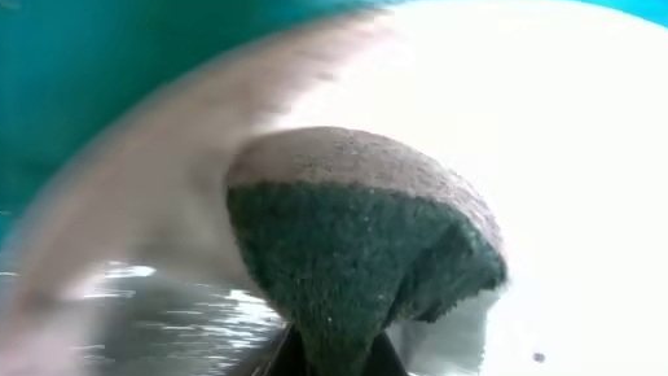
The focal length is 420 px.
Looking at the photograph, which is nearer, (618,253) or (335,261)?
(335,261)

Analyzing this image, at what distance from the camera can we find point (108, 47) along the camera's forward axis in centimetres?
7.3

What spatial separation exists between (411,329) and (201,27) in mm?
80

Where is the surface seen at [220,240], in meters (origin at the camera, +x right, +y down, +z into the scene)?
(-0.024, 0.011, 0.088)

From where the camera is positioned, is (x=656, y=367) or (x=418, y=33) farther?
(x=656, y=367)

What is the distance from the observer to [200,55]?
0.245 ft

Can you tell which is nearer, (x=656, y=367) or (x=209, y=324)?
(x=209, y=324)

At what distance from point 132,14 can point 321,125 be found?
0.126 feet

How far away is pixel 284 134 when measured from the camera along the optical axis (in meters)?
0.08

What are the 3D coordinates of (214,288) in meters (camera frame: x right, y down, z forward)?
(-0.026, 0.022, 0.092)

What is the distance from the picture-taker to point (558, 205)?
0.09 m

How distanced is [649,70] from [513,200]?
38 mm

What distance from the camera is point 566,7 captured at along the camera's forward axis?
0.08 m

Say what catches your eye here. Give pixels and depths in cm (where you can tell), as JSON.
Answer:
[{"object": "white plate", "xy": [593, 143], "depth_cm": 9.0}, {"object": "dark green sponge", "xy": [359, 232]}]

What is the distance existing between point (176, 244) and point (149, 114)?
27 mm

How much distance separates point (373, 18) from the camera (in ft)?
0.25

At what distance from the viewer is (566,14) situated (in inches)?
3.19

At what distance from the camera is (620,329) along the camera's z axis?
109 mm
